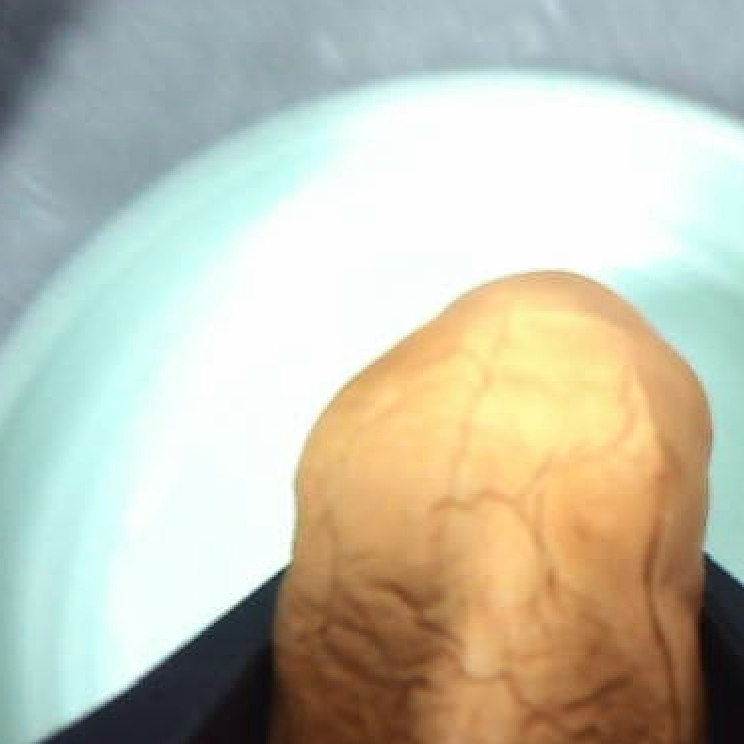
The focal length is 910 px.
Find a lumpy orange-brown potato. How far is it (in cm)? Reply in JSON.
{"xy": [486, 658], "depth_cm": 8.4}
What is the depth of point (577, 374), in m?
0.095
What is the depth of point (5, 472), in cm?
18.3
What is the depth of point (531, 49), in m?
0.205
